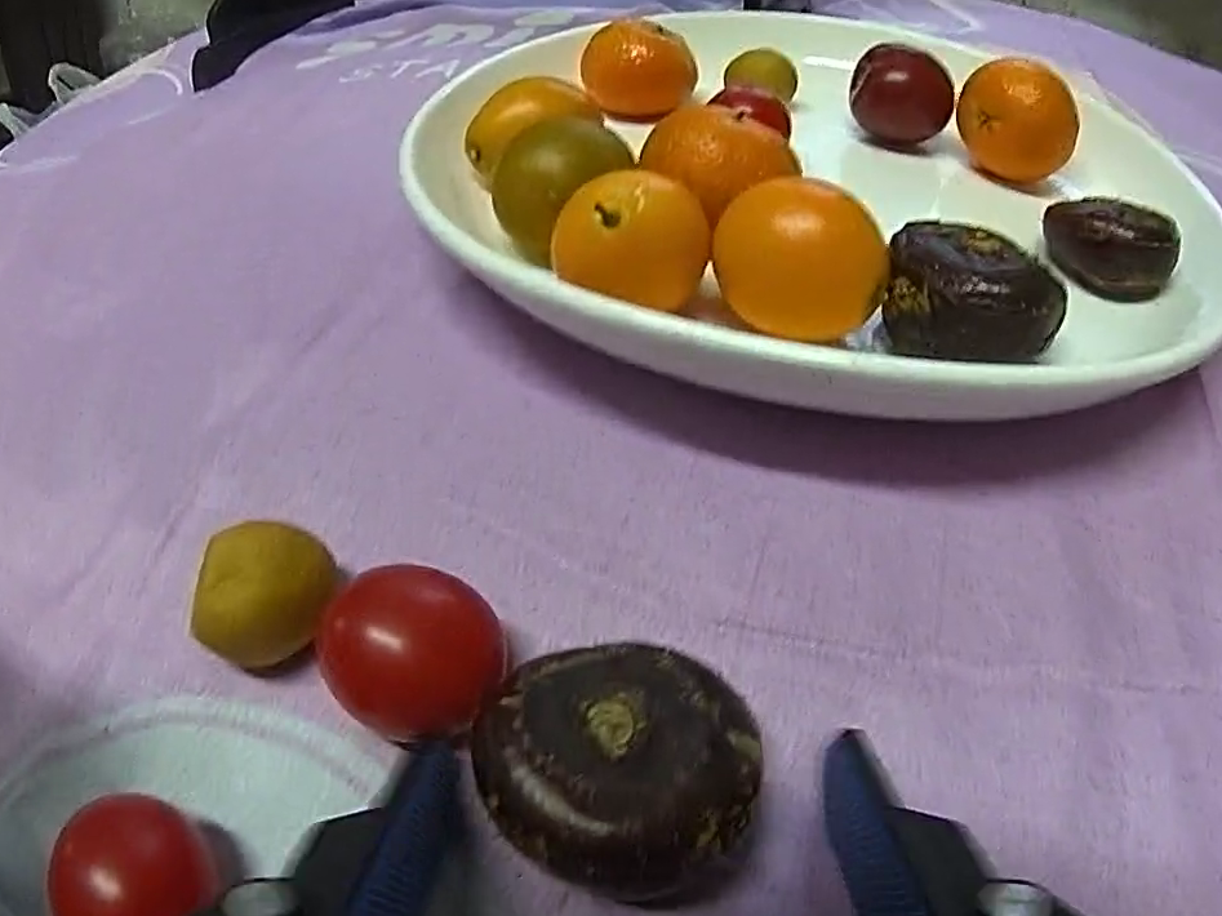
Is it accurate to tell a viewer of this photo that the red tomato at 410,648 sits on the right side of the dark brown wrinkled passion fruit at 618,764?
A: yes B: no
B
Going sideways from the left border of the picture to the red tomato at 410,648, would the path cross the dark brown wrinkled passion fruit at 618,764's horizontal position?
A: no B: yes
A
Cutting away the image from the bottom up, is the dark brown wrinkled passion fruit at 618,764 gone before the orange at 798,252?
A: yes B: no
A
